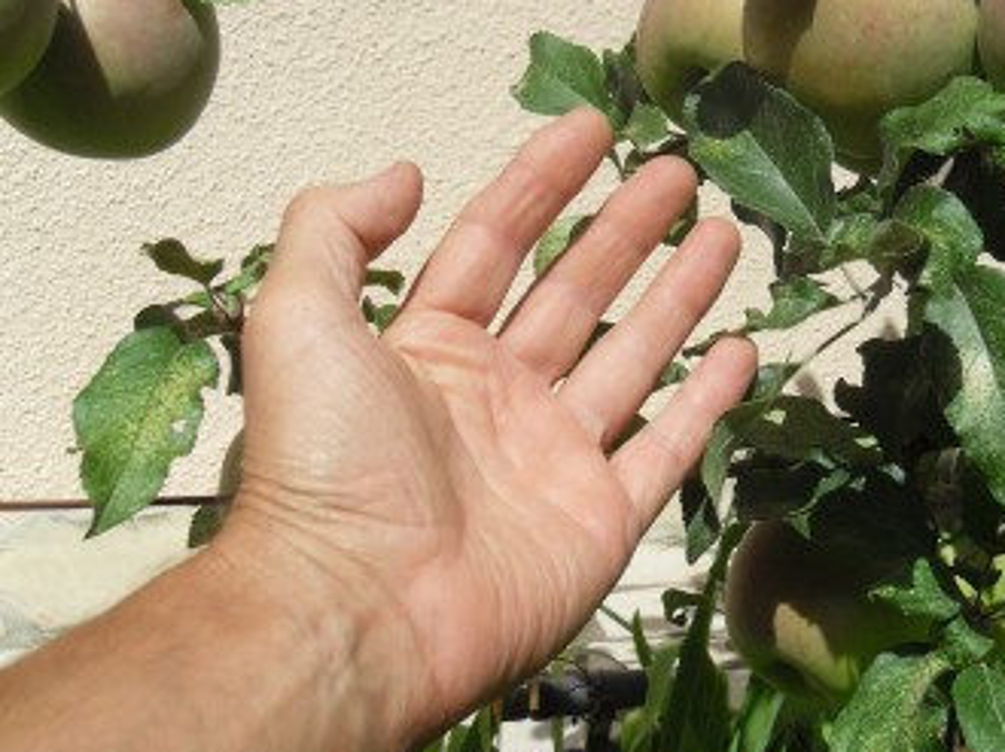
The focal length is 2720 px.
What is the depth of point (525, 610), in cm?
106.9
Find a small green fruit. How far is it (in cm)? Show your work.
Position in the image: (811, 613)
Edge pixels: (732, 555), (872, 656)
Apparent size = √((872 − 732)² + (656 − 555)²) = 173 px
Physical size ≈ 6.4 cm
Distance = focal length × physical size / apparent size = 2720 × 6.4 / 173 = 100.6 cm
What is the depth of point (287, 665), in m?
0.947
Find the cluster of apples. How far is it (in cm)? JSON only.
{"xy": [924, 7], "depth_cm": 87.2}
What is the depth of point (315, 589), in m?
0.991
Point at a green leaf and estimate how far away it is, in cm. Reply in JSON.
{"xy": [994, 366], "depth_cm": 82.8}
